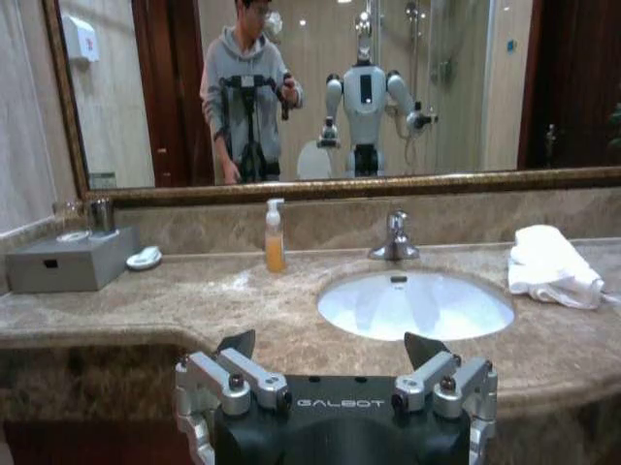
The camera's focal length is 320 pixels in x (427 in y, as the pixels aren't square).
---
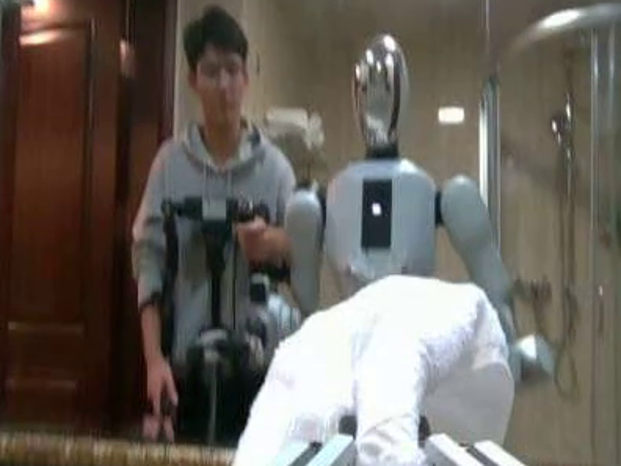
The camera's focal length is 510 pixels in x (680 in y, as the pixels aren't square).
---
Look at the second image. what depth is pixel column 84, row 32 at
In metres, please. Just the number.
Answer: 1.78
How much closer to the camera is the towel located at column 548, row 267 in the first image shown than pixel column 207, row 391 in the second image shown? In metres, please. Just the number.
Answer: 0.63
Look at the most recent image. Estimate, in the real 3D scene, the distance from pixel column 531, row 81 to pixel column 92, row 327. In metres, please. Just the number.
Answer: 1.95
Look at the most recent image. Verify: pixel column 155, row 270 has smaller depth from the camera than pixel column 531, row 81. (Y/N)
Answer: Y
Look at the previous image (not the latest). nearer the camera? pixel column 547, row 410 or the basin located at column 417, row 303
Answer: pixel column 547, row 410
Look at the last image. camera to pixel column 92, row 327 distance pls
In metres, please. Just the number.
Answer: 1.65
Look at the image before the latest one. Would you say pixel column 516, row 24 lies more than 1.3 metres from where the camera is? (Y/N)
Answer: Y
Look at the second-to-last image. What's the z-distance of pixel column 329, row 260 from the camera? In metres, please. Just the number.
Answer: 0.79
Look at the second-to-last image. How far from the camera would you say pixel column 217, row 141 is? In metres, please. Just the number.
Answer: 1.42
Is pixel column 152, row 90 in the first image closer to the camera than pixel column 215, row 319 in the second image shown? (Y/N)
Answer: N
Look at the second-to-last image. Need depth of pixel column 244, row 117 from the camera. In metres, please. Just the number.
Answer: 1.51
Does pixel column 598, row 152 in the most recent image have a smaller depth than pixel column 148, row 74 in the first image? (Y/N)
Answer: N
